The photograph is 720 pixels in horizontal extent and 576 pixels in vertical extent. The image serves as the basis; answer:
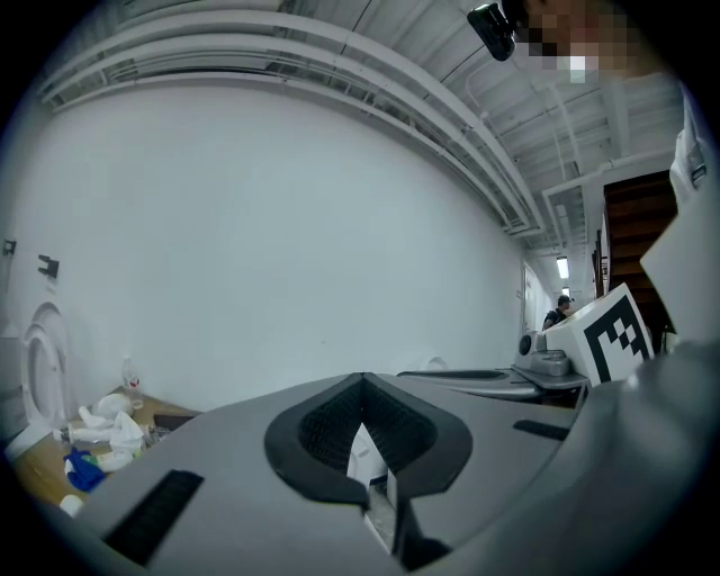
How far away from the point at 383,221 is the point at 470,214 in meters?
1.085

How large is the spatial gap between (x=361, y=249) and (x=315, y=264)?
0.250 m

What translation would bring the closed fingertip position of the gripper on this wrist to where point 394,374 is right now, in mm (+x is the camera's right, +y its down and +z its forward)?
(172, 422, 766)

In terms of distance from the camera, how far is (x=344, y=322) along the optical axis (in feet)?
2.563

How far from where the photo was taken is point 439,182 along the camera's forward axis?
1.212 m

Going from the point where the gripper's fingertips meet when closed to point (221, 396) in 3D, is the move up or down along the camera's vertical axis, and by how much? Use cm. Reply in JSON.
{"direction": "down", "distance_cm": 40.1}

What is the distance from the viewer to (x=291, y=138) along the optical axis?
71.1 centimetres

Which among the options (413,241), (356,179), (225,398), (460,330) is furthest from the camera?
(460,330)

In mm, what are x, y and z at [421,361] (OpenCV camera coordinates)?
(365, 449, 965)

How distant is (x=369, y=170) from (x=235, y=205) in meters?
0.763

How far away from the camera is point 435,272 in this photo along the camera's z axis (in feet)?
3.522

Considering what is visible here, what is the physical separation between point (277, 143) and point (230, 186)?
0.350 m

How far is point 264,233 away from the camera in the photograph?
0.652 m

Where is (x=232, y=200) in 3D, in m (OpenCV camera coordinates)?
(-0.567, -0.386, 0.589)

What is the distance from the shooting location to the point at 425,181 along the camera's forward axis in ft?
3.708

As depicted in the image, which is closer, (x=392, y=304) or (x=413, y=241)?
(x=392, y=304)

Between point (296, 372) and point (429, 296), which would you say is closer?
point (296, 372)

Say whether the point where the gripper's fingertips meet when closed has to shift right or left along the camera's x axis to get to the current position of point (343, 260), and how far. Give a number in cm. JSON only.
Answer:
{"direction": "left", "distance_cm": 9.4}

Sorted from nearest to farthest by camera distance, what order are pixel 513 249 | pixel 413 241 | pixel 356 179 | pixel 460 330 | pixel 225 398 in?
pixel 225 398, pixel 356 179, pixel 413 241, pixel 460 330, pixel 513 249

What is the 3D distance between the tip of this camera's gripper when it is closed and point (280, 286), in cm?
66.4

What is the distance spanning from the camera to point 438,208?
1.158 meters

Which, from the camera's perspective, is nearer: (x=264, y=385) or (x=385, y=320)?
(x=264, y=385)

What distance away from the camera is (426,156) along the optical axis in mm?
1185

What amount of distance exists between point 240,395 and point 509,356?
2.588 metres

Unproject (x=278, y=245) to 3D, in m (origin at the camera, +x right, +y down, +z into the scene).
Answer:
(-0.358, -0.184, 0.676)

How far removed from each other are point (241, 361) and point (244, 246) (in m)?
0.474

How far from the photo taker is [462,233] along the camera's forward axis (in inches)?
50.41
